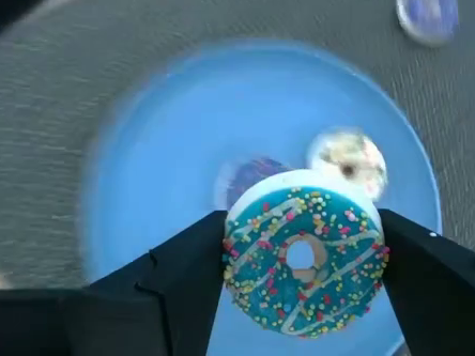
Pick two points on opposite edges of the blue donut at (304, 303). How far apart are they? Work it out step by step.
Physical size ≈ 4.3 cm
Opposite edges: (226, 262), (385, 262)
Size in pixels = 385 - 226 = 159 px
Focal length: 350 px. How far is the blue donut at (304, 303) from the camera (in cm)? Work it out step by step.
Depth = focal length · physical size / size in pixels = 350 · 4.3 / 159 = 9.5 cm
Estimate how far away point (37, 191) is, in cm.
20.6
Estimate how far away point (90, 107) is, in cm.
22.7
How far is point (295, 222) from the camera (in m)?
0.090
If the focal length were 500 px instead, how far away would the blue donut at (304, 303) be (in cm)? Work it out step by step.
Depth = focal length · physical size / size in pixels = 500 · 4.3 / 159 = 13.5 cm
